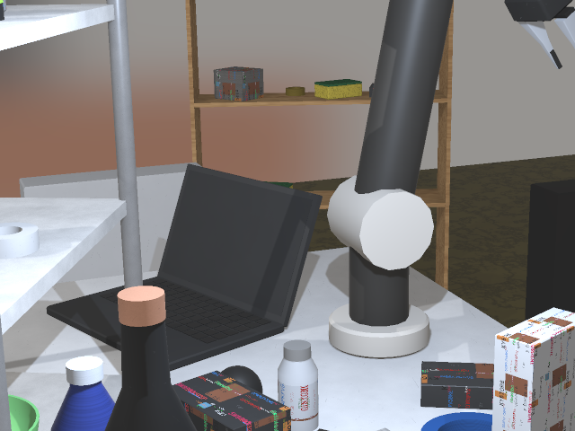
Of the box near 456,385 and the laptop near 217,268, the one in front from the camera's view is the box.
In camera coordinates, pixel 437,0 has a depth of 124 cm.
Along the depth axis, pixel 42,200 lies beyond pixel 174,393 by 50 cm.
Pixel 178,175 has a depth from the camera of 240 cm.
